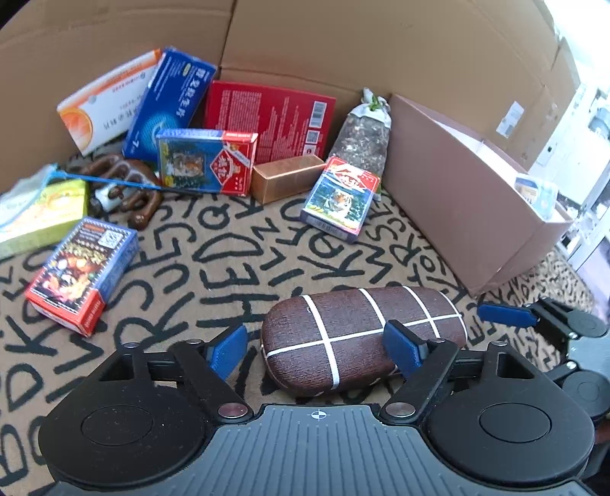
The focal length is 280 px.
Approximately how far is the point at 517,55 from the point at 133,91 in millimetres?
608

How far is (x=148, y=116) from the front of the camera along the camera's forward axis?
0.200 metres

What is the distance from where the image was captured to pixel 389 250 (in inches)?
11.18

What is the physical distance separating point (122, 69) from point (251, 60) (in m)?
0.132

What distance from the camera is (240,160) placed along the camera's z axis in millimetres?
233

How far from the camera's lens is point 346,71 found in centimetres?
28.6

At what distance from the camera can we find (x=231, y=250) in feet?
0.720

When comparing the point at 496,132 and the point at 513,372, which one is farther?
the point at 496,132

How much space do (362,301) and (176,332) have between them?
0.116 m

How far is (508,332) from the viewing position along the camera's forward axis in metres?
0.254

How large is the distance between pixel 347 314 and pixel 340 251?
0.116m

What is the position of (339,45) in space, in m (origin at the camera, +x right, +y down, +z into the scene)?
(0.027, -0.242, 0.256)

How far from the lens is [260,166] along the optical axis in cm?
25.6

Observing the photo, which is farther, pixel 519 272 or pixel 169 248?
pixel 519 272

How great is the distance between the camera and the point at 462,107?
0.398 metres

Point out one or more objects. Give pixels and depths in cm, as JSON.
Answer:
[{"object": "blue-and-red tiger pack", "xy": [339, 198], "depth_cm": 27.7}, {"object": "metallic gold box", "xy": [288, 179], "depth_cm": 26.3}, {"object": "container", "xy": [469, 213], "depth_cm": 26.6}, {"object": "orange-and-white box", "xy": [102, 102], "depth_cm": 17.7}, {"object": "flat red box", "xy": [266, 118], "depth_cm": 25.4}, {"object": "brown case", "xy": [362, 336], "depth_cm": 14.6}]

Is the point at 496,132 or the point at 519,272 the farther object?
the point at 496,132

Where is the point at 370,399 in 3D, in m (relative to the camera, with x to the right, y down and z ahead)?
(0.035, 0.090, 0.165)
